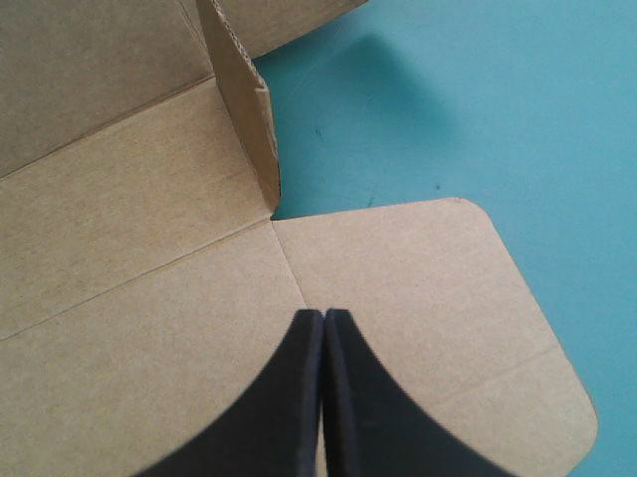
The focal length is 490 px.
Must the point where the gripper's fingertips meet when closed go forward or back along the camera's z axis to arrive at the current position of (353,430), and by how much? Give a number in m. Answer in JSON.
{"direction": "back", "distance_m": 0.052}

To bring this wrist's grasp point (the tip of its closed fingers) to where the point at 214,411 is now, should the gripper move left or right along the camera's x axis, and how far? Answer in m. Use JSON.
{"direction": "left", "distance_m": 0.050}

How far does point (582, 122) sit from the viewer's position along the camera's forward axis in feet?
0.88

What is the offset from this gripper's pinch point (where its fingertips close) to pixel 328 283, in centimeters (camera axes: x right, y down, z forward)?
(0.5, 0.3, 12.8)

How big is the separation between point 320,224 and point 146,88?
0.13 metres

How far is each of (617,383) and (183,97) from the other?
0.27 meters

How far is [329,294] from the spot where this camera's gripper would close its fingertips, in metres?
0.13

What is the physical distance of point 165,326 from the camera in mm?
252

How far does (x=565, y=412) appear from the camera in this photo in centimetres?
22.1

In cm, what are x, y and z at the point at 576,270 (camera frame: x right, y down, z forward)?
(12.7, 2.7, 24.3)

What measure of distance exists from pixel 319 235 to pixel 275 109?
3.30 inches

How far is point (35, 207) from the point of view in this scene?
0.928 feet

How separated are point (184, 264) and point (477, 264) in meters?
0.15

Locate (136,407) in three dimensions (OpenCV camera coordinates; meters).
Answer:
(-0.087, 0.093, 0.240)

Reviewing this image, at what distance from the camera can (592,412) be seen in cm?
22.0

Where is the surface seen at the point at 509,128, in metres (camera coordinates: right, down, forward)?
(0.105, -0.048, 0.272)

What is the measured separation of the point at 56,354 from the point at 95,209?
0.259ft

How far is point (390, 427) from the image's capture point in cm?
7.2

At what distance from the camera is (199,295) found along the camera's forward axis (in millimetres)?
255

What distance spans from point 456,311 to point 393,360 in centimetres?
3.9

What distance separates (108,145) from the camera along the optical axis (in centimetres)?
29.2

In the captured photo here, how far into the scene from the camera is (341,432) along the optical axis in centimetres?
7.1
